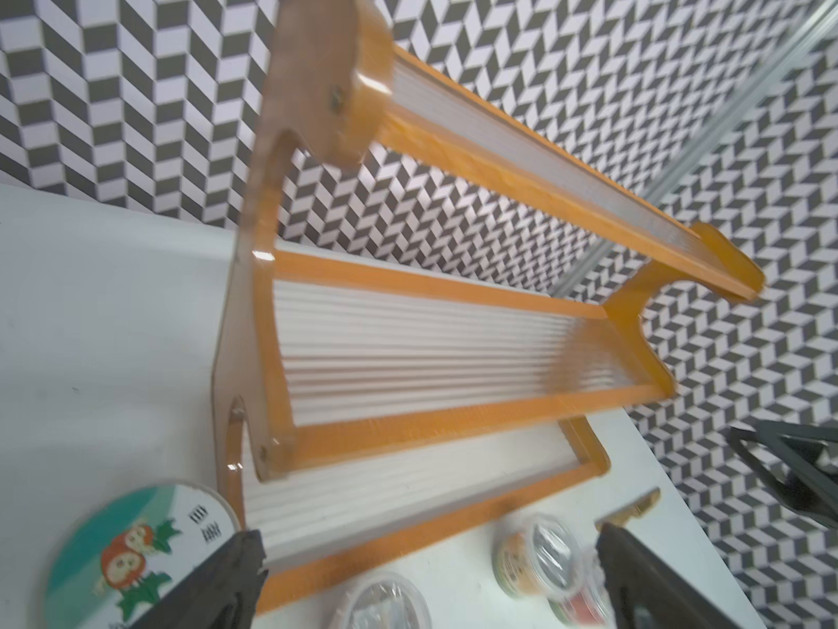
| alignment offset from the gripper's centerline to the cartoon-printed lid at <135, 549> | Left 14.0 cm / down 8.5 cm. |
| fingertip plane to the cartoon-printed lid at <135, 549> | 5.2 cm. |
